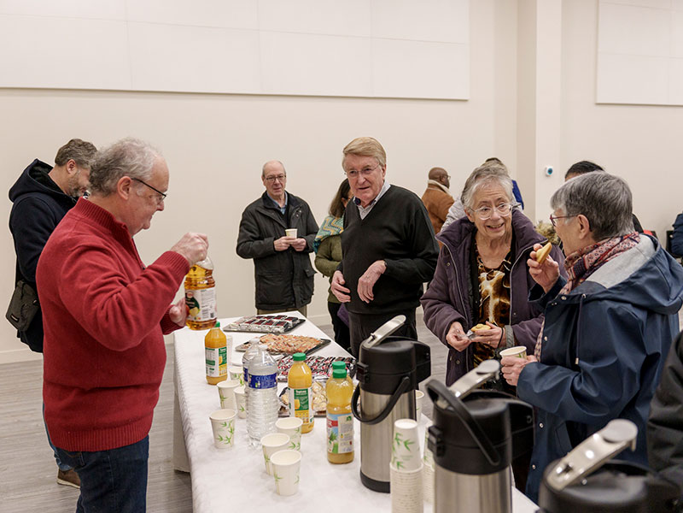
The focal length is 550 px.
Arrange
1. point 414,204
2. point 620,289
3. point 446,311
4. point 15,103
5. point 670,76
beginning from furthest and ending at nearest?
point 670,76
point 15,103
point 414,204
point 446,311
point 620,289

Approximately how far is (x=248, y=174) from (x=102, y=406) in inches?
170

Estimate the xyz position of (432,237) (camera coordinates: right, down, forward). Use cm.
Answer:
(43, -9, 263)

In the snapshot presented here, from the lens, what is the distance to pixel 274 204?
4.14 m

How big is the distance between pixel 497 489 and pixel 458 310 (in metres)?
1.28

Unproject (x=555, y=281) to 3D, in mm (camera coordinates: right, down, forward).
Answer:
(734, 86, 1879)

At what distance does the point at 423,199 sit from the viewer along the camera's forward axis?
5503 millimetres

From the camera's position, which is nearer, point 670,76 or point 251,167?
point 251,167

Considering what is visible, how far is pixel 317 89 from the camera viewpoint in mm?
5794

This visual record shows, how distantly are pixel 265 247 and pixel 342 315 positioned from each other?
907 millimetres

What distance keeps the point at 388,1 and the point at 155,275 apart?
538 cm

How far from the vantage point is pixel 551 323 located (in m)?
1.54

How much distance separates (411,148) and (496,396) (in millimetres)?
5420

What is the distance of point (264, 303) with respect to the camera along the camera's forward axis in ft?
13.4

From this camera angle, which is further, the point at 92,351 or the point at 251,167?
the point at 251,167

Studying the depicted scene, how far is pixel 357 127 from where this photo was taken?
600 cm

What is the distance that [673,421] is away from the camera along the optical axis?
3.24 ft

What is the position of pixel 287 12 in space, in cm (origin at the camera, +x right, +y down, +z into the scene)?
(-55, -246, 561)

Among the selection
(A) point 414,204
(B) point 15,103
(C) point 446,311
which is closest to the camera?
(C) point 446,311

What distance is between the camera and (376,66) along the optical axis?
6.00 m

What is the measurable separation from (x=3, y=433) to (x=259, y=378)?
9.20 feet

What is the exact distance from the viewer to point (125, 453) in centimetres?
158

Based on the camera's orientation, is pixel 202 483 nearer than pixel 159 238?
Yes
